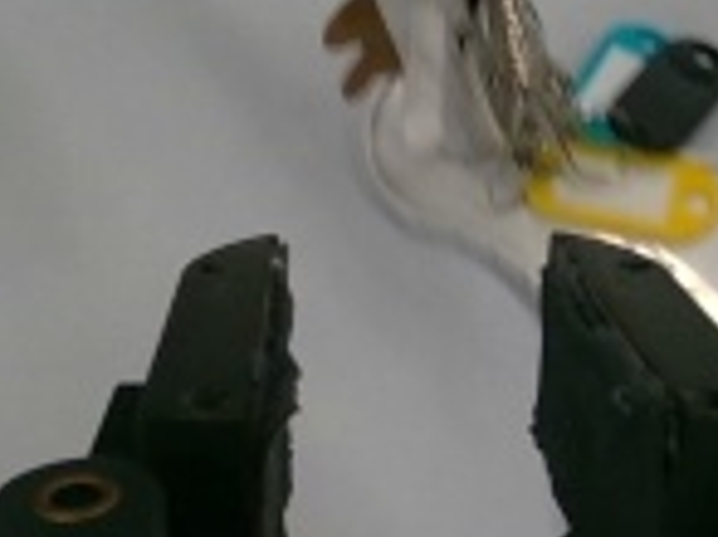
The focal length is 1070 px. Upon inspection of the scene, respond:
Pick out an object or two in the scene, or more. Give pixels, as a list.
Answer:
- ring [490,21]

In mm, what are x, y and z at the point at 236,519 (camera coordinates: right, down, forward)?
(-8, 17, 73)

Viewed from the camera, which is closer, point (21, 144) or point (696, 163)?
point (696, 163)

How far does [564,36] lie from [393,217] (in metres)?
0.070

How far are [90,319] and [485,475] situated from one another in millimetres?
124

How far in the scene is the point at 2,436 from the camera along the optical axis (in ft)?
0.998

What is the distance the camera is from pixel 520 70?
0.246 m

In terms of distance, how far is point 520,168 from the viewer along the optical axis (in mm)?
274

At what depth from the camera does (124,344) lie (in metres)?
0.303

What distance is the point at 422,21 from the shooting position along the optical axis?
22.0cm

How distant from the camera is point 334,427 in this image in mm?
280

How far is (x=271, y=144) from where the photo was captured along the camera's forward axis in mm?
312

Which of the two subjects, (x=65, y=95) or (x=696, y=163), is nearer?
(x=696, y=163)

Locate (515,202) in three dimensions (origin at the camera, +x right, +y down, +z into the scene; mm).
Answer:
(40, -17, 276)

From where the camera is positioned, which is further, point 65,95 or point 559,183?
point 65,95

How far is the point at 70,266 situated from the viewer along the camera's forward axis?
317mm

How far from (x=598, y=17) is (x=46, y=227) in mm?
174

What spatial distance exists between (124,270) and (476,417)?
11.3cm
